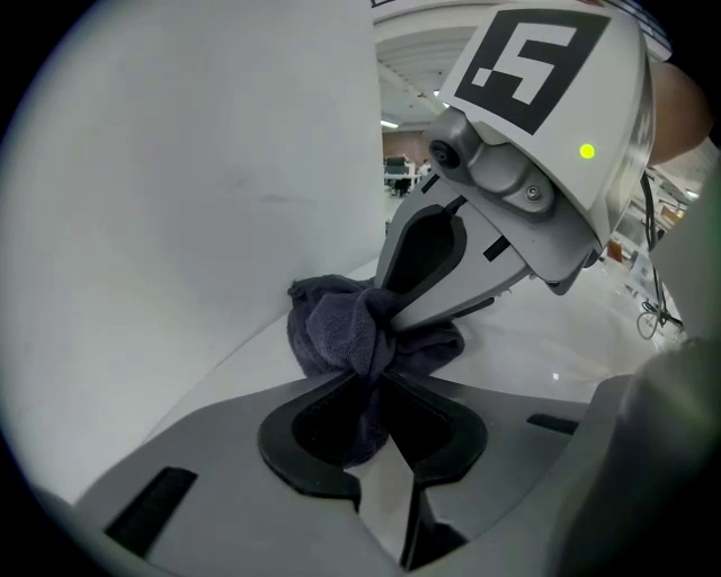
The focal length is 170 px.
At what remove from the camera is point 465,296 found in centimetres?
7.4

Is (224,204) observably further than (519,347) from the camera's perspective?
No

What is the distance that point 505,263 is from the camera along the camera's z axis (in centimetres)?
6.1

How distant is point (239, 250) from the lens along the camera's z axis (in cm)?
10.6

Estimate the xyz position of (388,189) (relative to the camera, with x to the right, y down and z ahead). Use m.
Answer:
(0.697, -2.941, 4.738)

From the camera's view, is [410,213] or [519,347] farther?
[519,347]

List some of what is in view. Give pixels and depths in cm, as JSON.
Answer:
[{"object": "cloth", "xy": [332, 333], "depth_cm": 10.9}]

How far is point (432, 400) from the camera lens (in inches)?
2.42

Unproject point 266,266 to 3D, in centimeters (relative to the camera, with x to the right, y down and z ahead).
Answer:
(-8.1, -1.7, 12.9)

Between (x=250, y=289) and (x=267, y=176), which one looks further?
(x=250, y=289)

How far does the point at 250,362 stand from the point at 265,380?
0.025m

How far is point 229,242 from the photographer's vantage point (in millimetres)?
98

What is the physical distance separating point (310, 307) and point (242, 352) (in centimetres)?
8.4

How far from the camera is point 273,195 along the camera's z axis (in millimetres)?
111

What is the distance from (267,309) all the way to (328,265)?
8.1cm

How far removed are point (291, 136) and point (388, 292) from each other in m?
0.141

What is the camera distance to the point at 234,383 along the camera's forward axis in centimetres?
11.7

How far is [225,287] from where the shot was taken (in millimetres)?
105
